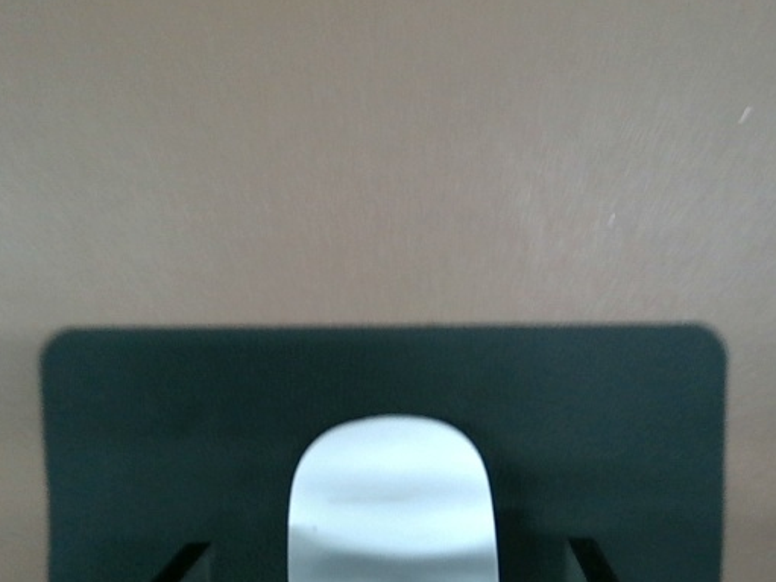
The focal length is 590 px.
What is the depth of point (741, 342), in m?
0.175
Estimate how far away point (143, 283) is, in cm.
17.4
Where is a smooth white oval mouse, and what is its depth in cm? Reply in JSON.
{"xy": [392, 550], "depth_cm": 16.4}
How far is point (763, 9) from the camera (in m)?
0.168
